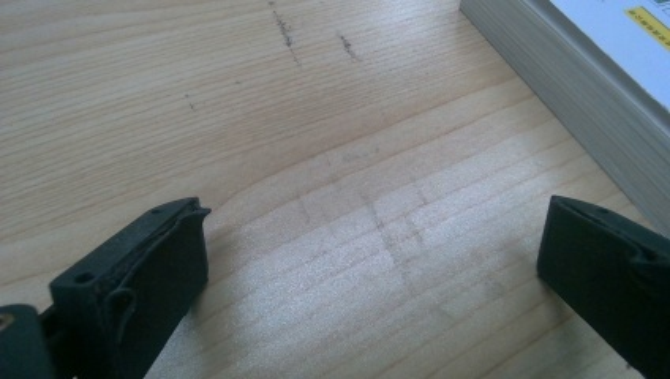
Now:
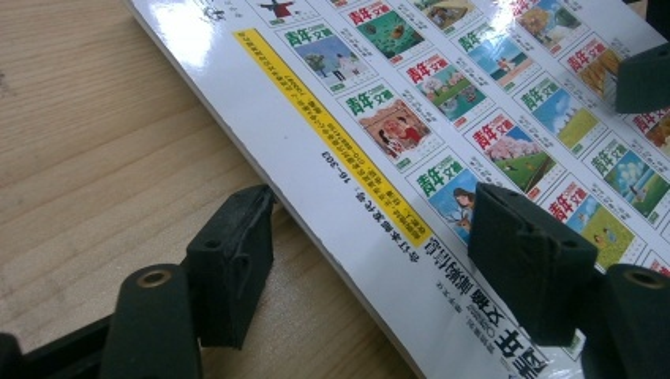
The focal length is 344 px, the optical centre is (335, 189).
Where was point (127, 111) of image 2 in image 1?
[448, 80]
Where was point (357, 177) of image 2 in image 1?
out of view
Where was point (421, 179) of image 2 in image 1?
out of view
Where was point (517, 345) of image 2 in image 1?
out of view
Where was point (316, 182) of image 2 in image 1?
out of view
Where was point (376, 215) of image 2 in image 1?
out of view
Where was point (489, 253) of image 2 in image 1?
on the gripper
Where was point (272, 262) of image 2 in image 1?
on the gripper
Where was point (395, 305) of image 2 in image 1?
out of view
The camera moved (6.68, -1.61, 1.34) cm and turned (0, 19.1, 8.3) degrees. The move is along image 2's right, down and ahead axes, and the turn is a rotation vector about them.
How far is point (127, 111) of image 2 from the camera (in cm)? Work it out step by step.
Same point in image 1: (448, 80)
Lens distortion: small
With the camera's turn undone = (448, 80) rotated by (0, -19.1, -8.3) degrees = (314, 78)
Shift in x = 314 − 127 = 187 px
Pixels from centre = 314 − 335 = -21 px
Depth = (focal length × move right − pixels from centre × move ahead) / shift = (344 × 6.68 − (-21) × 1.34) / 187 = (2297.92 − (-28.14)) / 187 = 2326.06 / 187 = 12.4 cm
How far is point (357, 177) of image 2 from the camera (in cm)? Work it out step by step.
Same point in image 1: out of view, so can't triangulate
Estimated depth ≈ 9.8 cm
